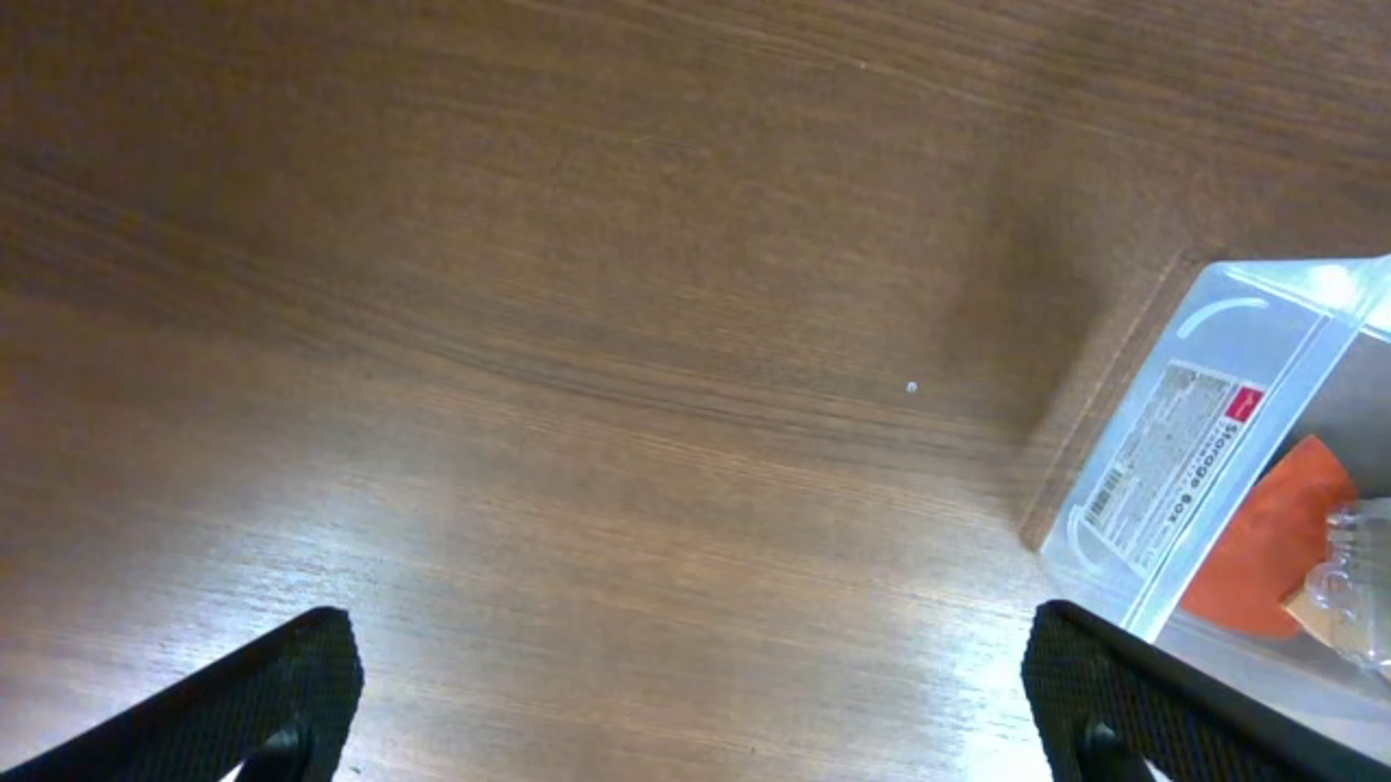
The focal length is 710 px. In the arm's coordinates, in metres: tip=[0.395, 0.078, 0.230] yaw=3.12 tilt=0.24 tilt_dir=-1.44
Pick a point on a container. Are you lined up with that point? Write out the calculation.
Container: at (1263, 372)
Spot straight below the gripper: (716, 354)
Error right in the picture: about 0.193 m
Error up in the picture: about 0.009 m, ignoring height (the point only appears below the landing spot because of the viewpoint)
Picture right, in the arm's axes = (cos(yaw), sin(yaw)) = (cos(3.12), sin(3.12)) = (-1.000, 0.022)
Picture up, in the arm's axes = (-sin(yaw), cos(yaw)) = (-0.022, -1.000)
Move = error right * picture right + error up * picture up = 0.193 * (-1.000, 0.022) + 0.009 * (-0.022, -1.000) = (-0.193, -0.005) m
New position = tip + move = (0.395, 0.078) + (-0.193, -0.005) = (0.202, 0.073) m
Length of the move = sqrt((-0.193)^2 + (-0.005)^2) = 0.193 m
Lined up (within 0.02 m)? 0.193 >= 0.02, so no
